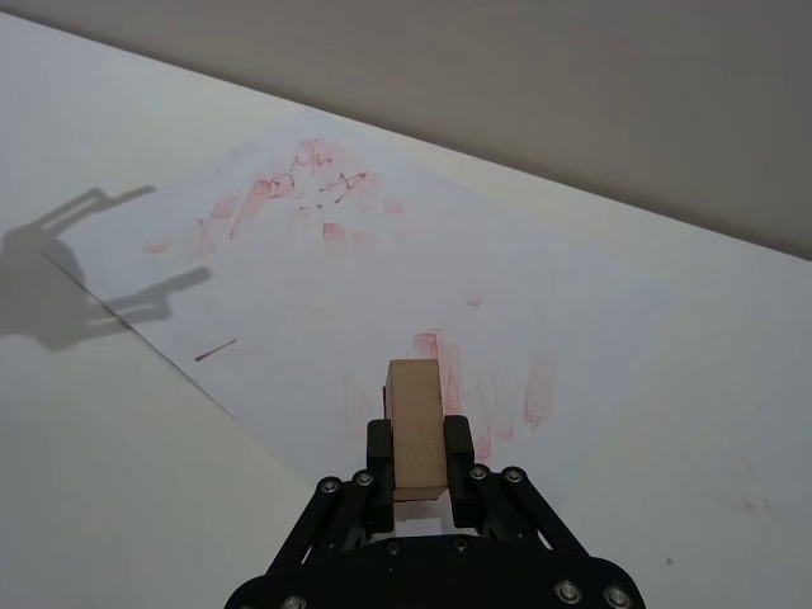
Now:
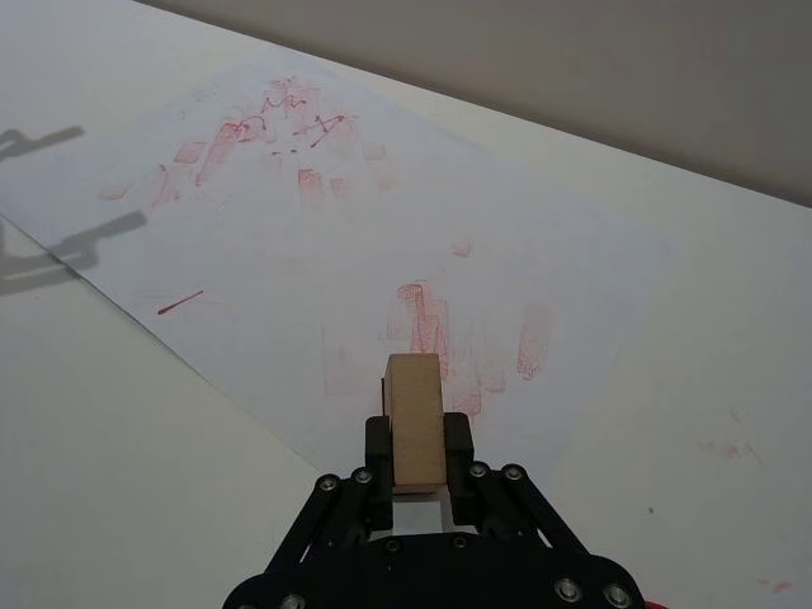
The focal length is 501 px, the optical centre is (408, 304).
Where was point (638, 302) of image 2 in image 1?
[639, 352]
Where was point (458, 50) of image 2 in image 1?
[472, 110]
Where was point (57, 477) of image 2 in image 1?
[104, 509]
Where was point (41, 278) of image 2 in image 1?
[92, 324]
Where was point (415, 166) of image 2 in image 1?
[431, 221]
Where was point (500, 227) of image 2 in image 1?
[509, 279]
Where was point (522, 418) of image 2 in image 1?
[528, 461]
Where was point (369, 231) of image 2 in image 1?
[388, 283]
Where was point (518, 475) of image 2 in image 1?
on the gripper
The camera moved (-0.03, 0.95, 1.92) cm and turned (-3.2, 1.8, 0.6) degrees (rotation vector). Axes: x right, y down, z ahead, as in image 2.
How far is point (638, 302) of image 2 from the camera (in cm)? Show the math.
Match in image 1: (639, 352)
Lens distortion: small
Corrected for the turn = (639, 352) rotated by (3.2, -1.8, -0.6) degrees = (620, 321)
Parallax in y = 321 - 302 = 19 px
Pixels from centre = 321 - 304 = 17 px
Depth = (focal length * move down - pixels from centre * move ahead) / parallax = (501 * 0.95 - 17 * 1.92) / 19 = (475.95 - 32.64) / 19 = 443.31 / 19 = 23.3 cm
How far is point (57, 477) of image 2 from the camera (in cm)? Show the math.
Match in image 1: (104, 509)
Lens distortion: small
Corrected for the turn = (104, 509) rotated by (3.2, -1.8, -0.6) degrees = (91, 484)
Parallax in x = 91 - 57 = 34 px
Pixels from centre = 91 - 408 = -317 px
Depth = (focal length * move right - pixels from centre * move ahead) / parallax = (501 * (-0.03) - (-317) * 1.92) / 34 = (-15.03 - (-608.64)) / 34 = 593.61 / 34 = 17.5 cm
